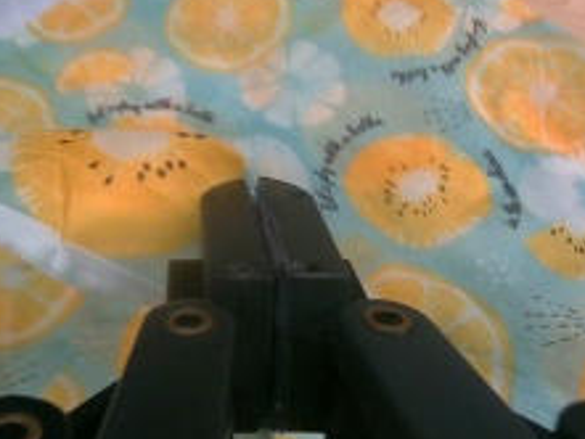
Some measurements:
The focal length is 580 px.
The bag at <382, 104> sits 22.3 centimeters from the camera.
The camera is separated from the surface at <395, 390> by 6.3 centimeters.
The estimated depth of the surface at <295, 59> from the camera is 23.1 centimeters.
Out of the surface at <475, 236> and the surface at <247, 313>, the one further from the camera is the surface at <475, 236>.
